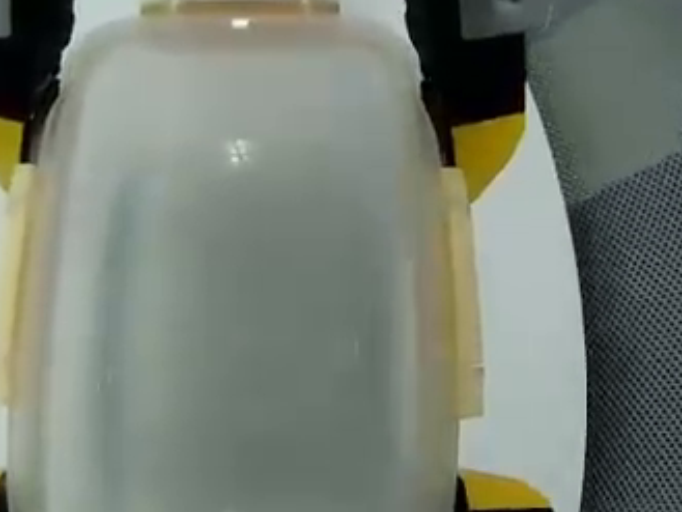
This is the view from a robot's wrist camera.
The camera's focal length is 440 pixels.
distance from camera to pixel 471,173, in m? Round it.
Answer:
0.12 m
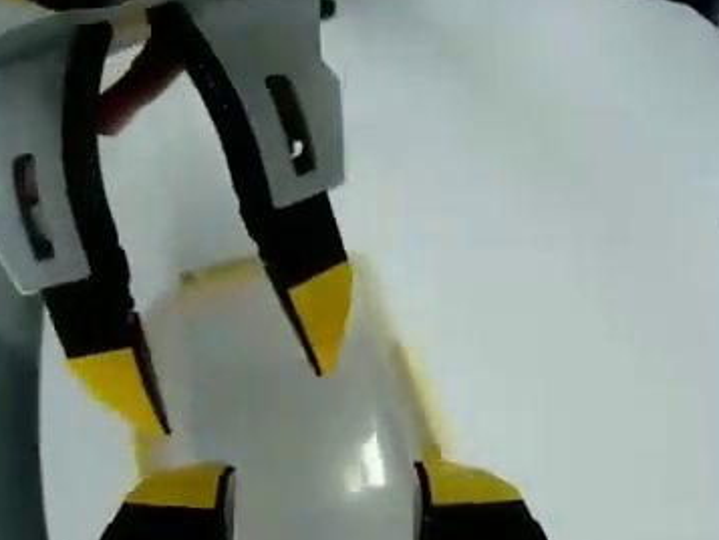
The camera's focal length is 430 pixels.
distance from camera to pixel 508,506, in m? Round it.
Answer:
0.08 m
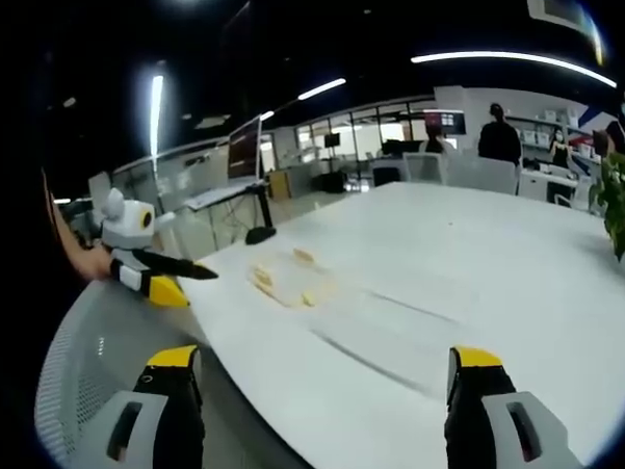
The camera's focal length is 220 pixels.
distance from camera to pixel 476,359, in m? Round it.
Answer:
0.07 m
